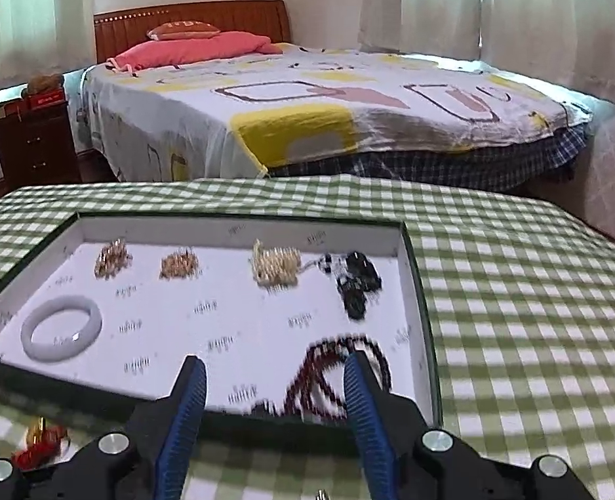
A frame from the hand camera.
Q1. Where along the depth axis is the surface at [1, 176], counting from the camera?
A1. In camera coordinates, the surface at [1, 176] has a depth of 194.5 centimetres.

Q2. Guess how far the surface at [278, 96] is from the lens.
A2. The surface at [278, 96] sits 71.9 centimetres from the camera.

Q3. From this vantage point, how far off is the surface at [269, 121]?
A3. The z-distance from the camera to the surface at [269, 121] is 58.1 centimetres.

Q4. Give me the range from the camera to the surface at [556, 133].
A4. From where the picture was taken, the surface at [556, 133] is about 112.6 centimetres away.

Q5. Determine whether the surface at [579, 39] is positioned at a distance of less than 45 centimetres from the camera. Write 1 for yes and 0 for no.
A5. 0

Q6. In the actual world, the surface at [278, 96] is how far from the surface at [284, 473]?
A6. distance from the surface at [278, 96] to the surface at [284, 473] is roughly 67.1 centimetres

